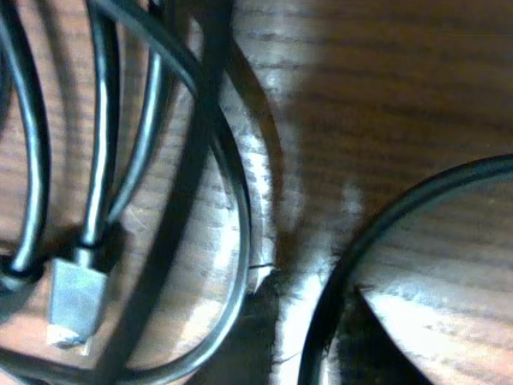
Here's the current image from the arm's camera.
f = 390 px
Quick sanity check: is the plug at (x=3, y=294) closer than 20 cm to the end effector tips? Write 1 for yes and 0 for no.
1
